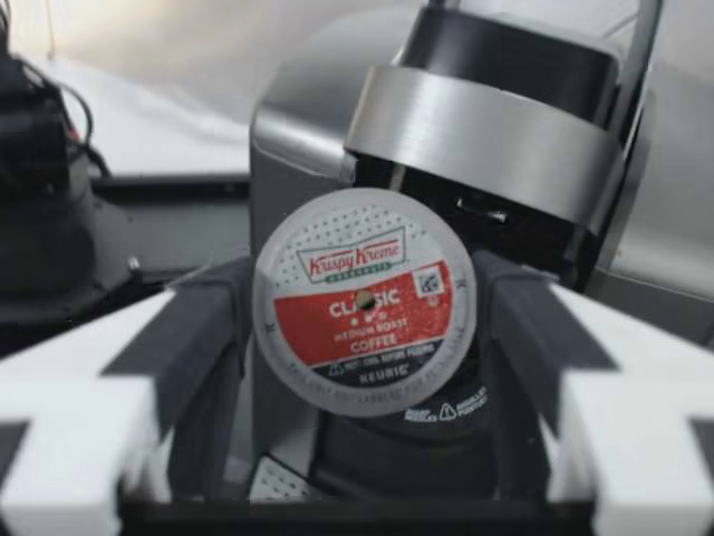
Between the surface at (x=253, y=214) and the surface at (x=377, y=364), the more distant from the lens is the surface at (x=253, y=214).
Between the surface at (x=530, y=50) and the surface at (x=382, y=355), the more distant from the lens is the surface at (x=530, y=50).
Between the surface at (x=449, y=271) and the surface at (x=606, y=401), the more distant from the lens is the surface at (x=449, y=271).
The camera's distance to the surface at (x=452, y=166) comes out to 23.1 centimeters.
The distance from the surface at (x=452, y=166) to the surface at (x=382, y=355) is 12.4 centimeters.
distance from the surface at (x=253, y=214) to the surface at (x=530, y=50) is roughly 18.0 centimeters
